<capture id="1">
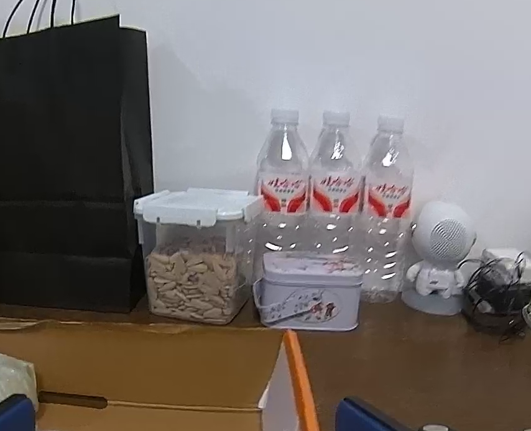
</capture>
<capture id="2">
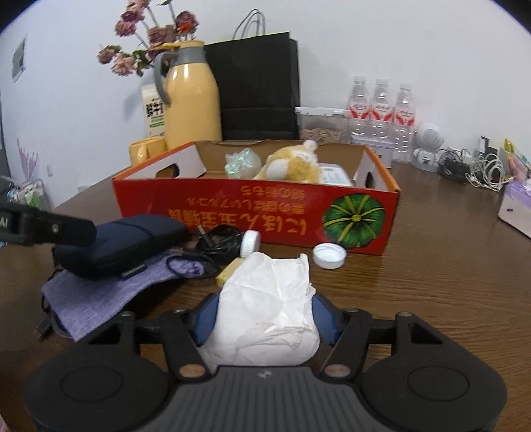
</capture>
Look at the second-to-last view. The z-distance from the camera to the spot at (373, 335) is 47 cm.
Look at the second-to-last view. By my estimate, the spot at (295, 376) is 25 cm from the camera.
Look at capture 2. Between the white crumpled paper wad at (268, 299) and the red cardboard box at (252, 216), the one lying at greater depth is the red cardboard box.
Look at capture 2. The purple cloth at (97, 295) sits 15 cm from the camera.
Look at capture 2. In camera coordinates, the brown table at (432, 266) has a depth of 22 cm.
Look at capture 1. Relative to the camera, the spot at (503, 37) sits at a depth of 54 cm.
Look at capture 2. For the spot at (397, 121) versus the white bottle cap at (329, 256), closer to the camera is the white bottle cap at (329, 256).
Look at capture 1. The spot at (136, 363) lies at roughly 31 cm from the camera.
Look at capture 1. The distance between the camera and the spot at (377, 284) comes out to 55 cm.
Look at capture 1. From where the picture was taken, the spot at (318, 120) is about 57 cm away.
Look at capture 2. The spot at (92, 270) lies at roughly 14 cm from the camera.
